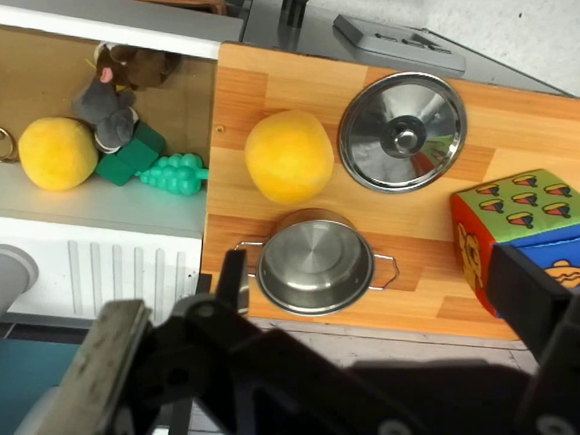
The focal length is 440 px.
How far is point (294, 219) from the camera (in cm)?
35.9
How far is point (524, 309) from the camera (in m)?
0.128
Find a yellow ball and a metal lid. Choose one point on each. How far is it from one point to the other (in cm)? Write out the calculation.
Yellow ball: at (58, 153), depth ≈ 38.7 cm
Metal lid: at (403, 133), depth ≈ 32.9 cm
Difference in the image plane ≈ 28.8 cm
Depth difference = 38.7 - 32.9 = 5.8 cm
Straight-line distance = √(difference in the image plane² + depth difference²) = √(28.8² + 5.8²) = 29.4 cm
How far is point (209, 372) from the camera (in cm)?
9.8
